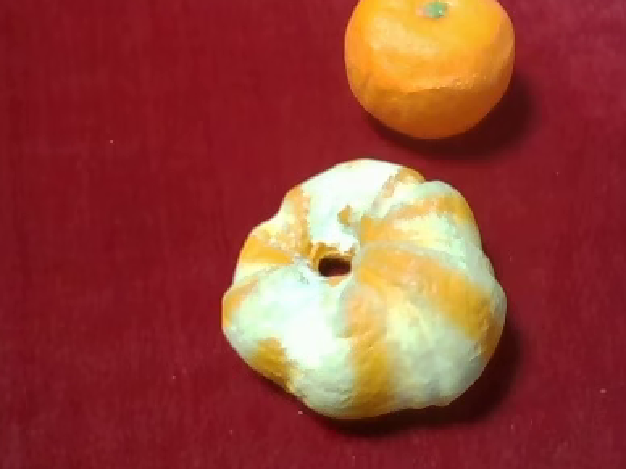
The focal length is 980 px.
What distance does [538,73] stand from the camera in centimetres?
45.6

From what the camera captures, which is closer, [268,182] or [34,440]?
[34,440]

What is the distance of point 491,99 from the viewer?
410 mm

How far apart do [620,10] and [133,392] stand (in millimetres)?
295

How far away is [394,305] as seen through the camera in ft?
1.128

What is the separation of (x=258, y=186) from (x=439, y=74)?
0.091 m

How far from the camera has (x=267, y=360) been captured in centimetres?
35.7

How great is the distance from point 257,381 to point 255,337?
1.10 inches

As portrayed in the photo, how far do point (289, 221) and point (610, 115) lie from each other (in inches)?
6.38

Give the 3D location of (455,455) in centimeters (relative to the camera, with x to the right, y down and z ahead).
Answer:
(5.3, 8.2, 36.5)

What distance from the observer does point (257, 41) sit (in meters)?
0.462

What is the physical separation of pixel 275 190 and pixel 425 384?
0.117 meters

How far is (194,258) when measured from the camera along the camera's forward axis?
40.4 cm

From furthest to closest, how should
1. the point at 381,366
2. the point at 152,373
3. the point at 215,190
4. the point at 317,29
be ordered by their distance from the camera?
the point at 317,29
the point at 215,190
the point at 152,373
the point at 381,366

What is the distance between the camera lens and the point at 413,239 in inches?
14.16

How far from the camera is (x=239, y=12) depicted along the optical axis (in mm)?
471

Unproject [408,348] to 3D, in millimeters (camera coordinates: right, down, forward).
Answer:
(34, 40, 343)

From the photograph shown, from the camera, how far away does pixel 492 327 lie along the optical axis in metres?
0.351

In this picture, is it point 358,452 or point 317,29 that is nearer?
point 358,452

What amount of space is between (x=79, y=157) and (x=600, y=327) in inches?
9.09

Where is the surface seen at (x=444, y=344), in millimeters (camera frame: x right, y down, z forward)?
(46, 38, 342)

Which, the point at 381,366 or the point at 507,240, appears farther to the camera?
the point at 507,240

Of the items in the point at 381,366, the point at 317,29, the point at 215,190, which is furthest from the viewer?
the point at 317,29
